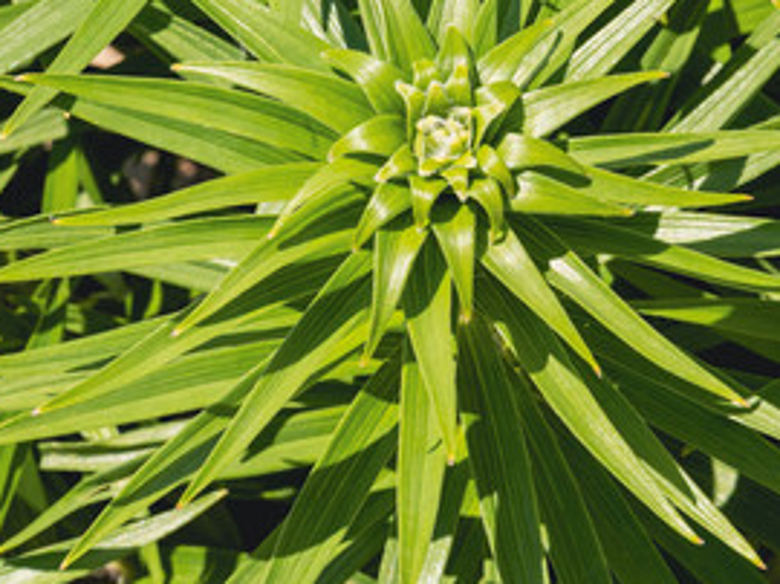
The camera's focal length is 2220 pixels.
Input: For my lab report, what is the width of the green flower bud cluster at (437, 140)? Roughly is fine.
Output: 4 centimeters.
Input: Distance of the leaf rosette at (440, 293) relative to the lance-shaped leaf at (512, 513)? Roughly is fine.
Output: 8 centimeters.
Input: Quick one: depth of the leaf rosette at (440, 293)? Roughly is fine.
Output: 51 centimeters.
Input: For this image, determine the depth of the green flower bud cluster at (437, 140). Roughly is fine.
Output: 50 centimeters.
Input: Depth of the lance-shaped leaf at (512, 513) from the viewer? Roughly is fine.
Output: 56 centimeters.
